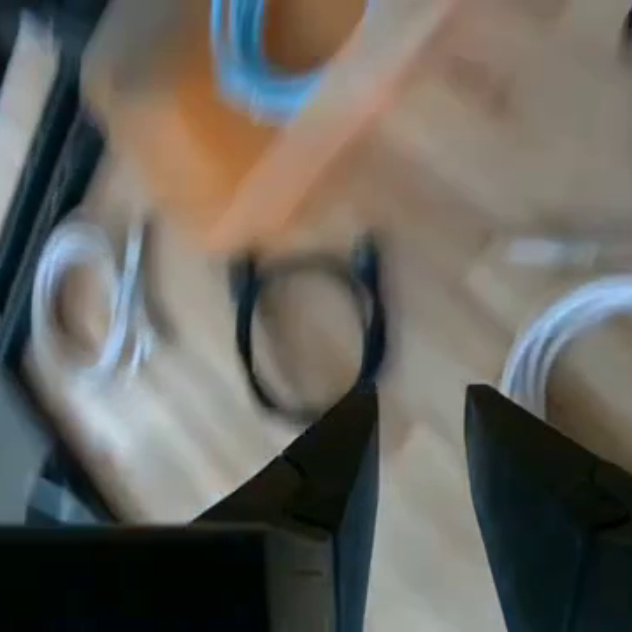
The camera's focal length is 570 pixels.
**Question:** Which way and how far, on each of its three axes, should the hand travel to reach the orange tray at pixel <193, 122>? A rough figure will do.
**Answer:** left: 16 cm / up: 5 cm / forward: 38 cm

